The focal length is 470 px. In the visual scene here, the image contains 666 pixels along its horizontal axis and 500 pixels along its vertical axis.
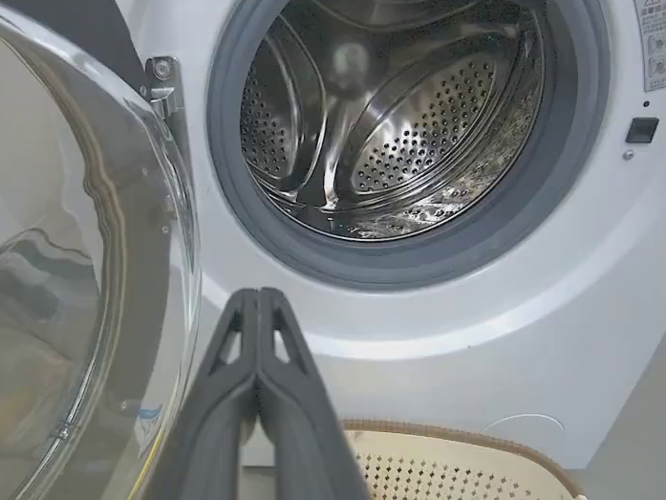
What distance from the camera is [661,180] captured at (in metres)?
0.460

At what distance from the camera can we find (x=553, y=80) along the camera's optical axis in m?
0.440

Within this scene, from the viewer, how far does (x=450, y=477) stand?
0.574m

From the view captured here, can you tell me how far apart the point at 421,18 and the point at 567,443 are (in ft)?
2.035

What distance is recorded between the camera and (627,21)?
15.67 inches

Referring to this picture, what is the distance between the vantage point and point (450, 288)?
1.690 ft

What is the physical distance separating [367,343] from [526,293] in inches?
6.93

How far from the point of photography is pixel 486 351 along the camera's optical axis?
0.538 metres

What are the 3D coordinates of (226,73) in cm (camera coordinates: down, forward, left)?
(-14.8, 39.0, 8.9)

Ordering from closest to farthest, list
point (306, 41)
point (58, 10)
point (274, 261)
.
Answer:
point (58, 10) → point (274, 261) → point (306, 41)

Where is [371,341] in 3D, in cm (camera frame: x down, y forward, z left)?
(10.5, 54.0, -4.2)

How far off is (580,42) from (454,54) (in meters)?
0.367

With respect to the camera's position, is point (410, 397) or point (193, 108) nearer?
point (193, 108)

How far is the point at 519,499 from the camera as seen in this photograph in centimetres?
55.3

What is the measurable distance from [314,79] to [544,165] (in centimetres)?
41.8

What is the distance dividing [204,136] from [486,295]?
33.3 cm

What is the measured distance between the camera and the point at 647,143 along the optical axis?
45.0 centimetres

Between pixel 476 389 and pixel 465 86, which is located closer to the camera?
pixel 476 389

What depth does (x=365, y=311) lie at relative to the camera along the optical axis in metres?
0.524

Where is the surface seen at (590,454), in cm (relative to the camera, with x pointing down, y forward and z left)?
(27.2, 64.9, -34.0)

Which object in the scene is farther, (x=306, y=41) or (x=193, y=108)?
(x=306, y=41)

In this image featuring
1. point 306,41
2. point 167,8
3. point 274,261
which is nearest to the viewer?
point 167,8

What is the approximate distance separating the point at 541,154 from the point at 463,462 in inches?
13.92
